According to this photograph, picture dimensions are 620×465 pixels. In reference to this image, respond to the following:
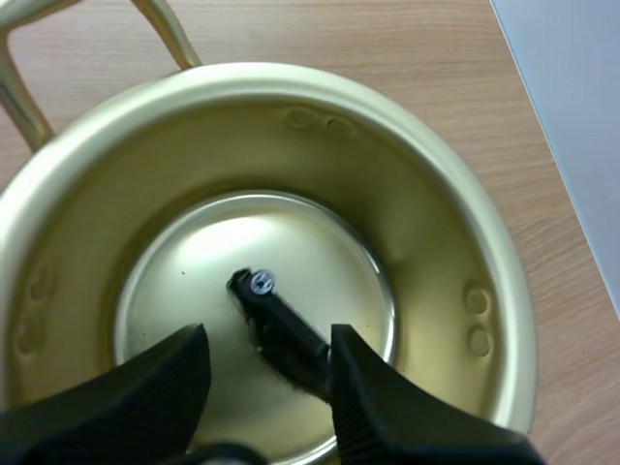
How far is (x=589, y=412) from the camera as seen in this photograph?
0.202 meters

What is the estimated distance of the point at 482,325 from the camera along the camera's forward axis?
122mm

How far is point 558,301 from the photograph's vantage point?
214mm

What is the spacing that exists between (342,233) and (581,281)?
15.3 cm

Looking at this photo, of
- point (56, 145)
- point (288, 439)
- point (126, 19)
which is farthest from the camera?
point (126, 19)

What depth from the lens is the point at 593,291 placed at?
0.728ft

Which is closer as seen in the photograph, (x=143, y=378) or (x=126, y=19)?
(x=143, y=378)

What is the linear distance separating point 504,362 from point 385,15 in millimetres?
220

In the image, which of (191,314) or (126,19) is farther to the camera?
(126,19)

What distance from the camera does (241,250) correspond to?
0.575 ft

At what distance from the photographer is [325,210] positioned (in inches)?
7.28

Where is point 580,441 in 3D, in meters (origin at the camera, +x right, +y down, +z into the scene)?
(0.142, 0.108, 0.196)

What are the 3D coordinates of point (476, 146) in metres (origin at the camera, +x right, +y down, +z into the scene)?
(0.100, -0.055, 0.228)

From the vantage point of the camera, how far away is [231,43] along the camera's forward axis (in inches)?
8.13

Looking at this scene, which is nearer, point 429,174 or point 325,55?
point 429,174

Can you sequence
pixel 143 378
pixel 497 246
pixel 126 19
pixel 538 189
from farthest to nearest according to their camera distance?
pixel 538 189 > pixel 126 19 > pixel 497 246 > pixel 143 378

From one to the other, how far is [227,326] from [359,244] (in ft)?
0.240

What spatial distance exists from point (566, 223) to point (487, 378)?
0.162m

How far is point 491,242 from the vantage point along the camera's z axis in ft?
0.398

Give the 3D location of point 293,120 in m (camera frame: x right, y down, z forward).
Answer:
(-0.007, -0.040, 0.130)

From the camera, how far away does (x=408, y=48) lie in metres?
0.236

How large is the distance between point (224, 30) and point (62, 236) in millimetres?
154

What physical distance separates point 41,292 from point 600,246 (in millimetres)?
279
